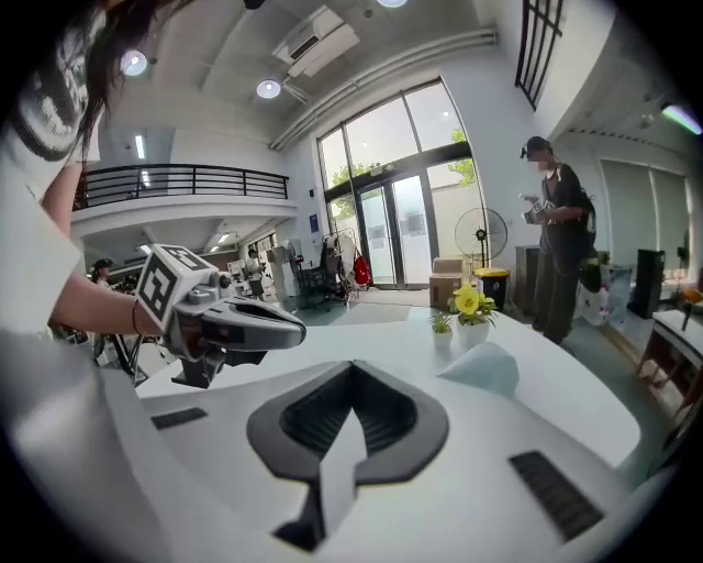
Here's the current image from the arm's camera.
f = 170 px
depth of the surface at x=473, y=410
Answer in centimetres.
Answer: 17.5 centimetres.
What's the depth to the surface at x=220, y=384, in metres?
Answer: 0.321 metres.
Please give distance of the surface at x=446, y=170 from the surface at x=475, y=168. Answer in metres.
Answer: 0.512 metres.
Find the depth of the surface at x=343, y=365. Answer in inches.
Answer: 3.8 inches.
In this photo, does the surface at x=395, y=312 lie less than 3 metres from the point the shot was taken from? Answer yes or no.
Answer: Yes.
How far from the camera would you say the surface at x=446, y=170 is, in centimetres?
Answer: 246.1 centimetres.
